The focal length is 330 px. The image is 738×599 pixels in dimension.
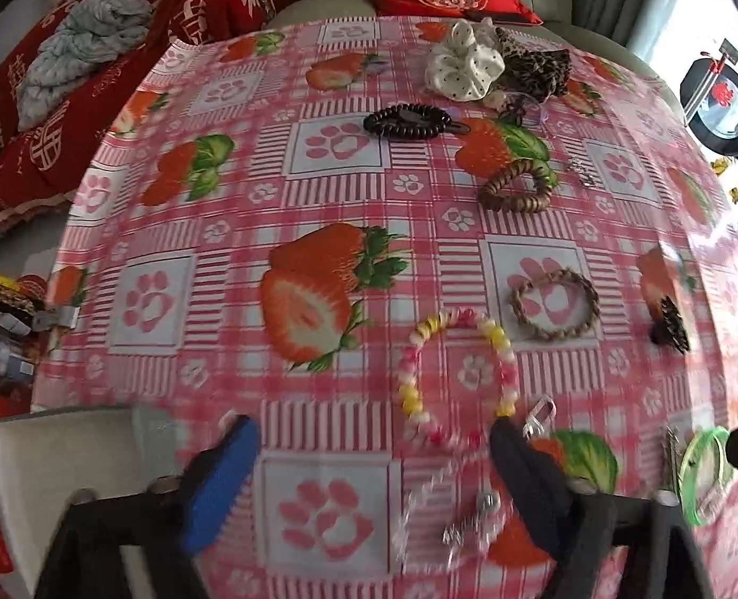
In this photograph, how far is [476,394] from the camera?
15.5 cm

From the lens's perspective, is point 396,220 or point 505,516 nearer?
point 505,516

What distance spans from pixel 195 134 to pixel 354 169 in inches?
6.65

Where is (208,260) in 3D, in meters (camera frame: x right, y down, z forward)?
(-0.103, -0.027, 0.192)

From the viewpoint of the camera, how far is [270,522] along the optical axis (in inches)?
5.26

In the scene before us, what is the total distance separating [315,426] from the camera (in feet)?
0.499

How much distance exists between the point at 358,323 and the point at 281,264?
0.193 feet

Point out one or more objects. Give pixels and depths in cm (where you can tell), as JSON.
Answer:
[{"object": "braided bracelet", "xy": [555, 305]}, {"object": "white dotted scrunchie", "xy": [463, 69], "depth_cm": 22.2}, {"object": "brown bead bracelet", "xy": [517, 186]}, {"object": "table", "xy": [243, 190], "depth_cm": 21.1}, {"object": "grey cloth", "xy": [84, 47]}, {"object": "dark bead bracelet", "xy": [405, 122]}]

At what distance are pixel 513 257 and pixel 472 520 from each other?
0.491 ft

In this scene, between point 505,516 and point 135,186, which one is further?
point 135,186

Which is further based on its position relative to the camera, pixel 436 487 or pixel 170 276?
pixel 170 276

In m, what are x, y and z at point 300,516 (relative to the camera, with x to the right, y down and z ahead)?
(-0.035, 0.108, 0.135)

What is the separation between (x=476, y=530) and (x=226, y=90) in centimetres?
42.5

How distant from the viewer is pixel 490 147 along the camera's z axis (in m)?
0.219

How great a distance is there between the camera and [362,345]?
167 millimetres

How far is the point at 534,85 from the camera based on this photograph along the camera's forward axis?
232 mm

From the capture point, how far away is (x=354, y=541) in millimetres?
129

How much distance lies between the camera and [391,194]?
0.202 meters
